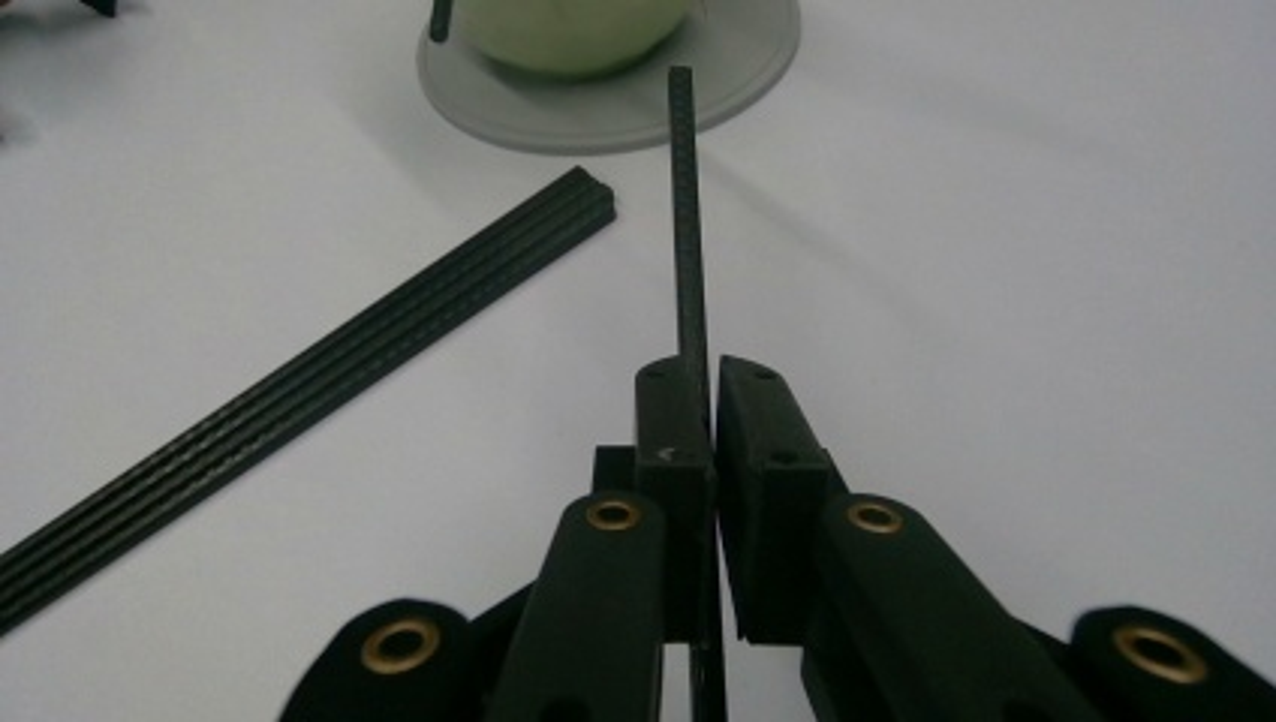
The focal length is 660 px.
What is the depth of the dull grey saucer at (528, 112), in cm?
25.6
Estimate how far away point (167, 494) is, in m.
0.171
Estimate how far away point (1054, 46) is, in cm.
24.8
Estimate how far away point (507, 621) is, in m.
0.064
